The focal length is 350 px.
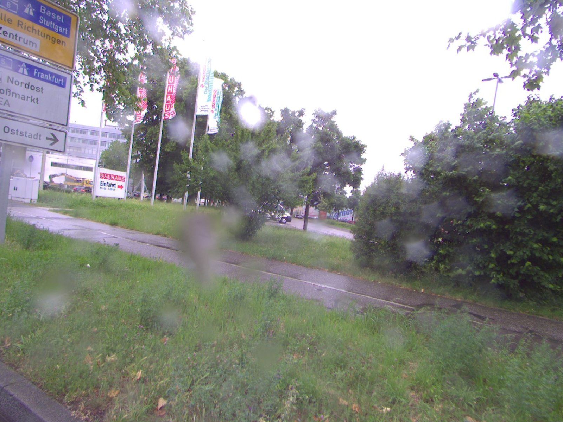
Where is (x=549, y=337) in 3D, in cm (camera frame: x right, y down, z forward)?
(444, 202, 586)

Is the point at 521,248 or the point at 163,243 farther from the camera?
the point at 163,243

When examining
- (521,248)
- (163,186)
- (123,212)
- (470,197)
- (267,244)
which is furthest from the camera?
(163,186)

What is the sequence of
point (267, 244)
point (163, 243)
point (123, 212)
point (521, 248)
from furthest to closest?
point (123, 212), point (267, 244), point (163, 243), point (521, 248)

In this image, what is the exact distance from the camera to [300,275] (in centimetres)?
865

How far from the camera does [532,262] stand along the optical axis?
8880 mm

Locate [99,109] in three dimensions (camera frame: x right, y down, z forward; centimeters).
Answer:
(-404, -217, 761)

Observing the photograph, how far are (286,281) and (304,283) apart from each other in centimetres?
38

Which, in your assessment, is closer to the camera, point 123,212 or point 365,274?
point 365,274

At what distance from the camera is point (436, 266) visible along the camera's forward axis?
10927mm

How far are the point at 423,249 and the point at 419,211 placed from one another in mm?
1021

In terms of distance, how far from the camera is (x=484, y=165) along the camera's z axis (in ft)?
31.3

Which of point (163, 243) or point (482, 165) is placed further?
point (163, 243)

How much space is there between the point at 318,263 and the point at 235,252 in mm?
2770

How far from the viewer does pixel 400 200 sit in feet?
30.9

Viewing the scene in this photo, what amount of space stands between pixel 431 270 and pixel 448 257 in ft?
3.73

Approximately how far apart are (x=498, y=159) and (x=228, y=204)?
9.10m

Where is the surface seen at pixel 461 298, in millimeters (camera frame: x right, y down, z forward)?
(4091, 1915, 7978)

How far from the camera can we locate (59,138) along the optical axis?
736cm

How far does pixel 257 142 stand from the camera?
46.4 ft

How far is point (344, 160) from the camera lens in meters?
18.8

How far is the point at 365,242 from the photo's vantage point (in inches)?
402

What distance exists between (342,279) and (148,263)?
4662 mm
